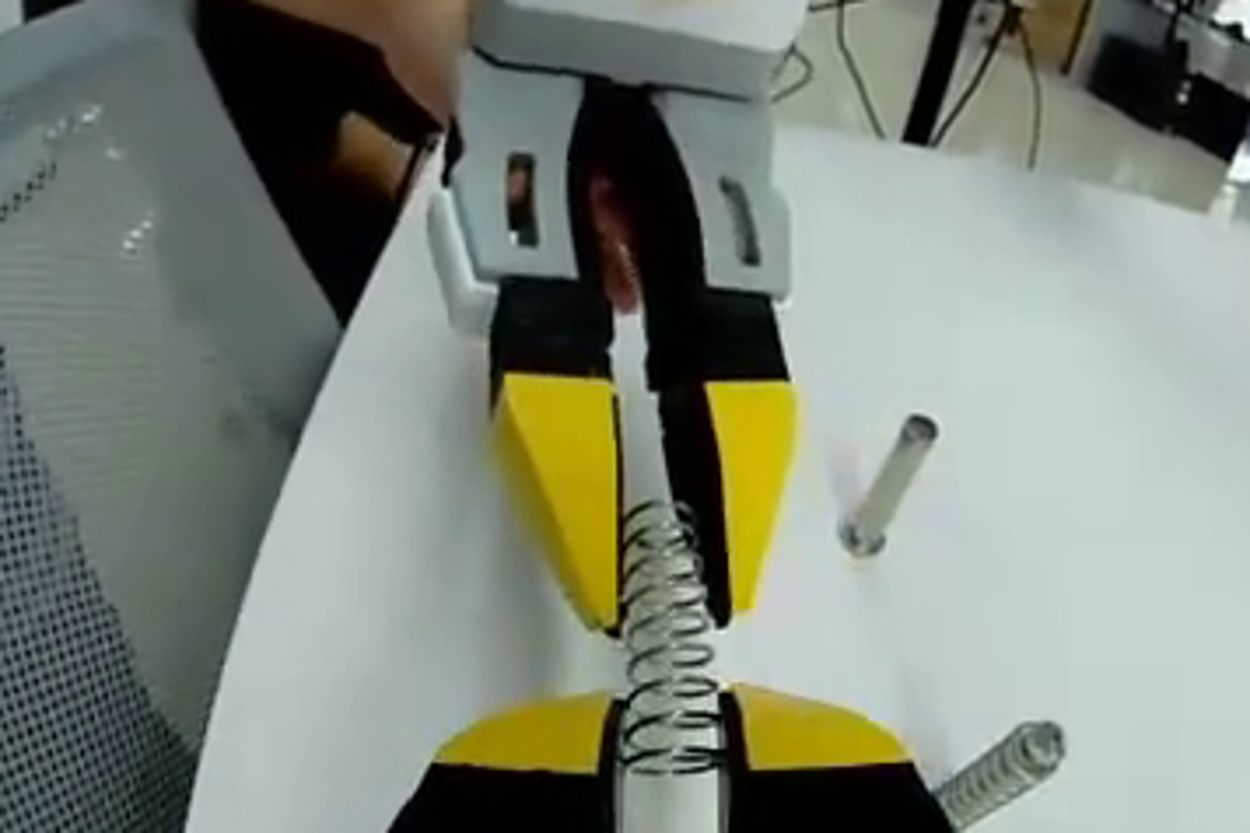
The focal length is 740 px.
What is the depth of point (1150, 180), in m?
2.917
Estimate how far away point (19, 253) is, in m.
0.161
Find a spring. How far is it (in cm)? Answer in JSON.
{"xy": [674, 733], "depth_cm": 11.9}
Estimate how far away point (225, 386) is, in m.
0.244
